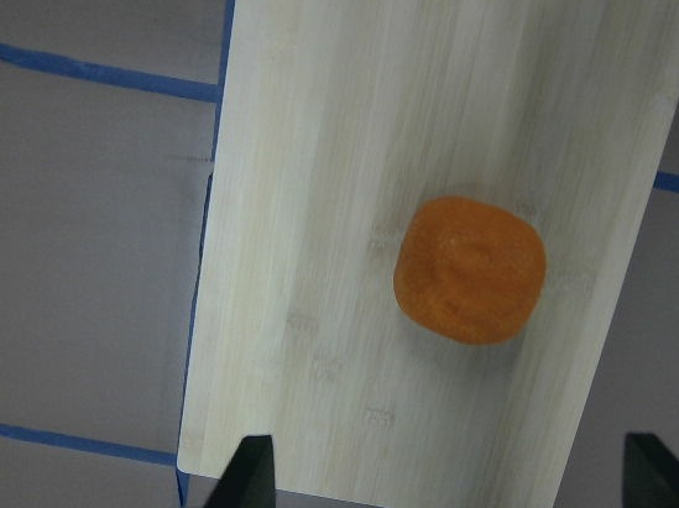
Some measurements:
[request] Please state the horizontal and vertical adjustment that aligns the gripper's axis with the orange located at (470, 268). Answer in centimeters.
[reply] right 2 cm / up 3 cm
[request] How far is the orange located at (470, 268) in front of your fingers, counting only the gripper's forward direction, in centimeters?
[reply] ~11 cm
